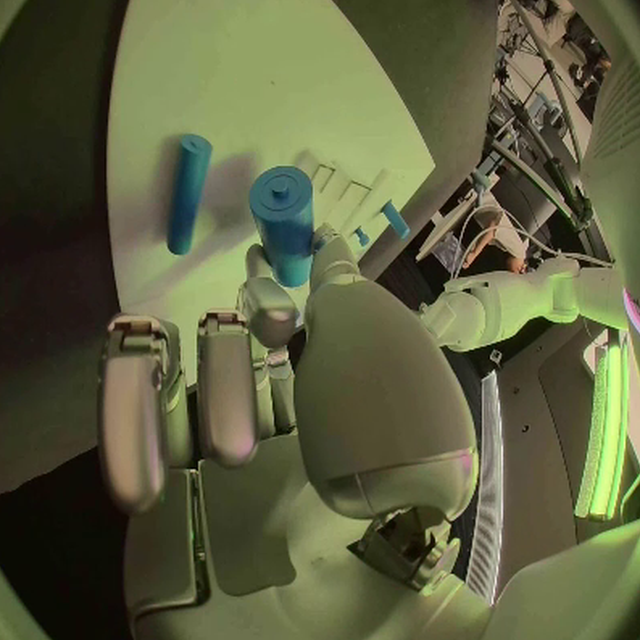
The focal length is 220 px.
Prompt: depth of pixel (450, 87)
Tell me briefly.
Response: Approximately 6.1 inches.

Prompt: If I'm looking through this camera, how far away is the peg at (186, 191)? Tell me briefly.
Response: 3.0 inches or so.

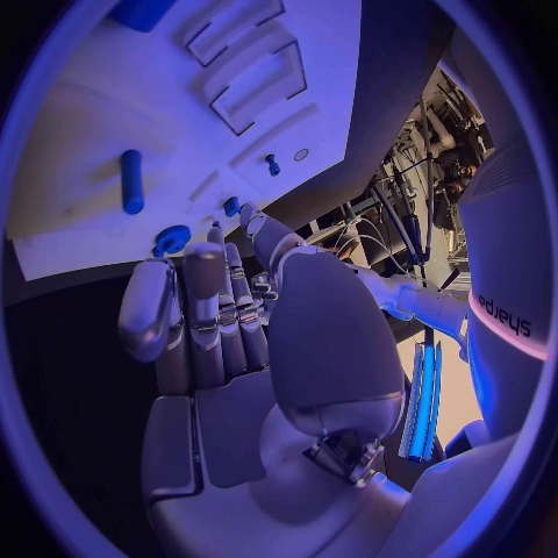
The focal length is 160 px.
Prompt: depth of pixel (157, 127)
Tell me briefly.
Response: Approximately 3.1 inches.

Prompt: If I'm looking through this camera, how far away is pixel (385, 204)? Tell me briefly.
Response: 20.4 inches or so.

